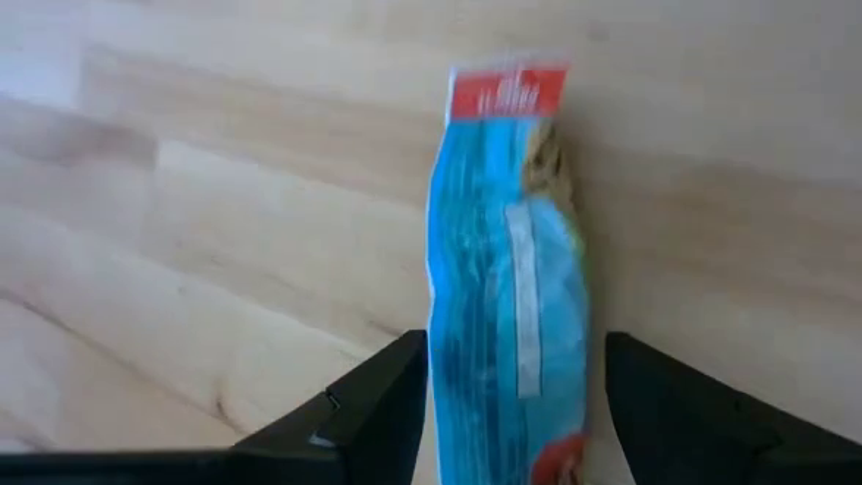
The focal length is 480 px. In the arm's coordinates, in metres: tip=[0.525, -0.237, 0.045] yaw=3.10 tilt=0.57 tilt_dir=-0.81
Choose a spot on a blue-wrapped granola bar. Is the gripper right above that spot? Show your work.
Blue-wrapped granola bar: at (505, 251)
Spot straight below the gripper: (516, 351)
Error right in the image ≈ 0.001 m
Error up in the image ≈ 0.023 m
Image right, in the arm's axes = (cos(yaw), sin(yaw)) = (cos(3.10), sin(3.10)) = (-0.999, 0.042)
Image up, in the arm's axes = (-sin(yaw), cos(yaw)) = (-0.042, -0.999)
Move = error right · image right + error up · image up = 0.001 · (-0.999, 0.042) + 0.023 · (-0.042, -0.999) = (-0.002, -0.023) m
Goal = tip + move = (0.525, -0.237) + (-0.002, -0.023) = (0.523, -0.260) m
Length of the move = √((-0.002)² + (-0.023)²) = 0.023 m
Lined up (within 0.02 m)? 0.023 ≥ 0.02, so no
